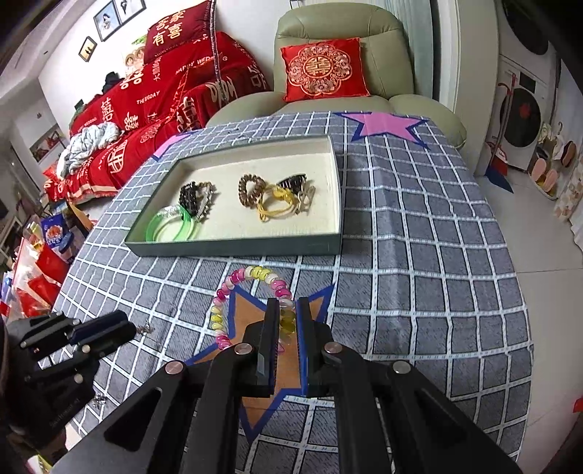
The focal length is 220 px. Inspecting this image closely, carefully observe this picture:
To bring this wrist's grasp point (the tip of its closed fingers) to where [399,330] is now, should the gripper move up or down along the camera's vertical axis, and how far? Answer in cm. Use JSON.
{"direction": "down", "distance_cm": 3.6}

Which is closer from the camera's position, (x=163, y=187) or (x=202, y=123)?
(x=163, y=187)

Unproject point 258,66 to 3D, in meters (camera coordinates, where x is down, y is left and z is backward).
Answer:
(-1.420, 0.206, -1.304)

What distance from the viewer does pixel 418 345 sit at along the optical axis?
0.159m

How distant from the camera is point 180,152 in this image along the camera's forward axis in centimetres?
49.0

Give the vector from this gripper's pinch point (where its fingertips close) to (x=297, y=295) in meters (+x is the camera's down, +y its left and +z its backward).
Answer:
(0.008, -0.010, -0.084)

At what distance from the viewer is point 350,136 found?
378 mm

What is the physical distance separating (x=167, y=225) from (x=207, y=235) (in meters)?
0.089

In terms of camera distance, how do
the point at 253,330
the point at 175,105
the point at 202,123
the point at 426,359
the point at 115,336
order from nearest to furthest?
the point at 253,330
the point at 115,336
the point at 426,359
the point at 202,123
the point at 175,105

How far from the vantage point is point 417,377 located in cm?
6.0

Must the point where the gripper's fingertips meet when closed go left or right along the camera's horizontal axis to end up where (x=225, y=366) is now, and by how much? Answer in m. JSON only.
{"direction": "left", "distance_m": 0.022}

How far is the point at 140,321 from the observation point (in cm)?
22.3

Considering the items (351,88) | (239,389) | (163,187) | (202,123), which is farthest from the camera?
(202,123)

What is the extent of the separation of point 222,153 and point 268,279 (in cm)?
31.8

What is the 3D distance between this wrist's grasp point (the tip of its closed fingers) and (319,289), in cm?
9.0

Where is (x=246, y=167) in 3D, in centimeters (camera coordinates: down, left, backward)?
(-13.9, 6.6, -36.3)

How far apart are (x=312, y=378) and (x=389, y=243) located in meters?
0.196

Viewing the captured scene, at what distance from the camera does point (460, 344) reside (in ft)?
0.483

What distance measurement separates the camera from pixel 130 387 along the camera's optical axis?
0.564ft

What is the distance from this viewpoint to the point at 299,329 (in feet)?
0.324

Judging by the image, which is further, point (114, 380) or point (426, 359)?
point (114, 380)

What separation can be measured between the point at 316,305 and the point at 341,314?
0.98 inches

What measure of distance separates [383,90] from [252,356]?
1.235 m

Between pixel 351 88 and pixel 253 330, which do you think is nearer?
pixel 253 330

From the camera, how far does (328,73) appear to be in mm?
787

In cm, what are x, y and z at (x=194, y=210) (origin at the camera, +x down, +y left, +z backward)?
(-5.7, 13.4, -30.8)

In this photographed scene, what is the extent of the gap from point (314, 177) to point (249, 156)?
0.136m
